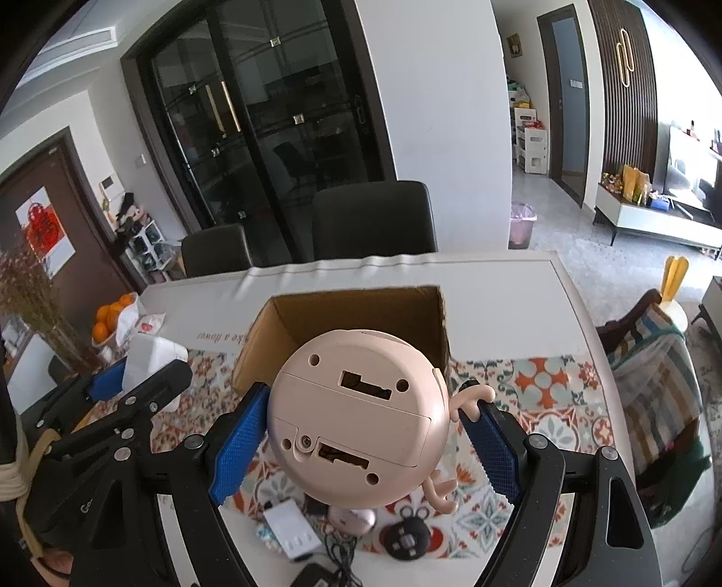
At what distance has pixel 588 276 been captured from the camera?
136.5cm

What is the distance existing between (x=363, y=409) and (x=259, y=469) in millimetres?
360

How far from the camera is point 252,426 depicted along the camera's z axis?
90 mm

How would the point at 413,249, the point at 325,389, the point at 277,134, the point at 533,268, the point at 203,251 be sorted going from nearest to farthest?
the point at 325,389, the point at 533,268, the point at 413,249, the point at 203,251, the point at 277,134

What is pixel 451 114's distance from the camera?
988 millimetres

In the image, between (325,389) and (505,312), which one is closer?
(325,389)

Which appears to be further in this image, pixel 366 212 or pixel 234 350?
pixel 366 212

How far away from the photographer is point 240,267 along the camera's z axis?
80.5 cm

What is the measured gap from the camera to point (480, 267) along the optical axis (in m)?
0.552

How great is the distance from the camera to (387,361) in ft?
0.297

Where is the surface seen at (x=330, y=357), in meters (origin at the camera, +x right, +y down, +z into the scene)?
(-0.012, 0.016, 0.096)

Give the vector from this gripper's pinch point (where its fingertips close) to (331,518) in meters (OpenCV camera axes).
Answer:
(-0.040, 0.207, 0.130)

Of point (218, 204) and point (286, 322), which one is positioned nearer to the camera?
point (286, 322)

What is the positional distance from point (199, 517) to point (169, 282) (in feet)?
3.612

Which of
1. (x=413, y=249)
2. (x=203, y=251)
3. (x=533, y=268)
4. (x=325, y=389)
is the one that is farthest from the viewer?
(x=203, y=251)

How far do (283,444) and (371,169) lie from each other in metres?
1.471

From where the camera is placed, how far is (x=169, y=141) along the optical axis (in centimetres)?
130.1

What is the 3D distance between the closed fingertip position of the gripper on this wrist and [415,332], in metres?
0.235

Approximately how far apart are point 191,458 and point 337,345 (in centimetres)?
6.3

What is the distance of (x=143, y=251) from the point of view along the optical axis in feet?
5.371

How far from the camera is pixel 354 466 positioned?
0.082 m

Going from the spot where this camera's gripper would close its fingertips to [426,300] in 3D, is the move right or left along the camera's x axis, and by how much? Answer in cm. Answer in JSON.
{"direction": "right", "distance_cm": 6.8}

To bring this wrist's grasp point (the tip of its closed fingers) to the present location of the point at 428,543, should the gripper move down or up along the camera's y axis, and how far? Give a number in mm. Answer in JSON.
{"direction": "down", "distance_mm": 217}

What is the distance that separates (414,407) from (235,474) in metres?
0.063

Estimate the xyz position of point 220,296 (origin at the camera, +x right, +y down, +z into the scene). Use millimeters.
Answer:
(-401, -40, 698)

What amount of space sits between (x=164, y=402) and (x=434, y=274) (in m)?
0.533

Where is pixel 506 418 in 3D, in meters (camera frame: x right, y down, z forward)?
(0.049, 0.037, 0.083)
